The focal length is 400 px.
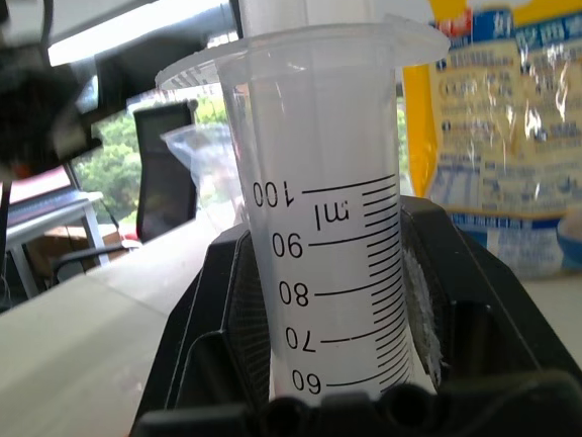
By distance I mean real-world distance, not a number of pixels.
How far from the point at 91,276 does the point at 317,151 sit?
567mm

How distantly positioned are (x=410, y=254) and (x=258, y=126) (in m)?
0.039

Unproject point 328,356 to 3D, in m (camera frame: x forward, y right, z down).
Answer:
(0.080, 0.008, 0.028)

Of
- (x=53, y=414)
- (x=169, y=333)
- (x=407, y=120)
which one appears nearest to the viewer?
(x=169, y=333)

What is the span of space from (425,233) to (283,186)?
2.8 cm

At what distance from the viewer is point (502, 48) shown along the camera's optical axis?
0.338 meters

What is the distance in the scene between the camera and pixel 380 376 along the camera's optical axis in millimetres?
82

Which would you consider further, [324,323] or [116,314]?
[116,314]

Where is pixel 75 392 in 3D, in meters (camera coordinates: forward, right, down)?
(0.329, -0.181, 0.146)

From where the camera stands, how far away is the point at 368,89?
2.77 inches

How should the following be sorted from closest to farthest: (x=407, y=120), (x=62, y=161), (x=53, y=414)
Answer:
(x=62, y=161)
(x=53, y=414)
(x=407, y=120)

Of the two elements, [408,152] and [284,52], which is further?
[408,152]

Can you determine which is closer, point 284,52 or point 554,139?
point 284,52

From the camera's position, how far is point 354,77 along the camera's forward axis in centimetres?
6.9

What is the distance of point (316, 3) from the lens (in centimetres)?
6.9

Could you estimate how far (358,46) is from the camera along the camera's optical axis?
6.8 cm

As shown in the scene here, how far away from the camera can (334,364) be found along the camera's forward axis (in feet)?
0.262

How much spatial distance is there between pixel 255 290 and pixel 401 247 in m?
0.031

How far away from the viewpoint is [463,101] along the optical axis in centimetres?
36.0

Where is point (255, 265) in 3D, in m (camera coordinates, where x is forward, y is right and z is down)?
(0.085, -0.008, 0.010)

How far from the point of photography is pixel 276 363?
88 mm

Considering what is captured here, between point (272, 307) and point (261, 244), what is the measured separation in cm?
1.4

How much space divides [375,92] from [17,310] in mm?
567
